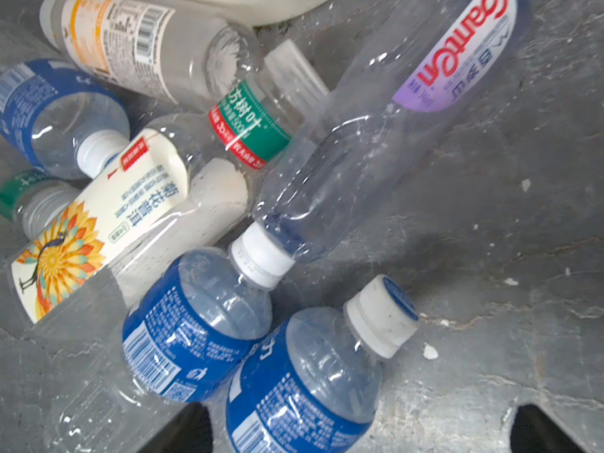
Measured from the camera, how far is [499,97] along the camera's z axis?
0.184m

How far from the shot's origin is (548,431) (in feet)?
0.255

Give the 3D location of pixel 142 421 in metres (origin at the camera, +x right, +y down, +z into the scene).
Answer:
(-0.077, 0.090, 0.207)

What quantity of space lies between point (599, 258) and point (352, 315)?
12.3cm

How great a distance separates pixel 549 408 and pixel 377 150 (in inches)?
5.71

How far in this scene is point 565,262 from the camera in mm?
167

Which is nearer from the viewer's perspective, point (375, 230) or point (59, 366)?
point (375, 230)

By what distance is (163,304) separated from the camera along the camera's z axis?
0.640 feet

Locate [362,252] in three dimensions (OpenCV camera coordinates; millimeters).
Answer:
(36, 14, 216)

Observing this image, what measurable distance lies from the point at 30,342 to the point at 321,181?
0.290 m

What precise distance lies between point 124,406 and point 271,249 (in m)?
0.103

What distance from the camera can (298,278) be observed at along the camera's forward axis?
0.234 meters

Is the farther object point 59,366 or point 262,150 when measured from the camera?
point 59,366

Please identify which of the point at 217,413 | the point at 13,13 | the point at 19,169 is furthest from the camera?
the point at 13,13

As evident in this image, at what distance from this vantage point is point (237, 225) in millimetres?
255

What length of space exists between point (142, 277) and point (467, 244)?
0.182m

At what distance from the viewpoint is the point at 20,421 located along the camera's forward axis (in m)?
0.338

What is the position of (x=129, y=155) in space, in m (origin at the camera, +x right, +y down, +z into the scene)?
(-0.087, -0.035, 0.210)

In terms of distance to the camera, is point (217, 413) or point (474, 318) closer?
point (474, 318)

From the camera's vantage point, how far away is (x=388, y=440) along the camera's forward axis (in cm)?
20.5

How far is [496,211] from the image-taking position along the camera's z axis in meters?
0.183

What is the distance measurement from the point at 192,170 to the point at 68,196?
11.9cm

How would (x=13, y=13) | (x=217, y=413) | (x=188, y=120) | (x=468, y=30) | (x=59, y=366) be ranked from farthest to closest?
(x=13, y=13) → (x=59, y=366) → (x=217, y=413) → (x=188, y=120) → (x=468, y=30)
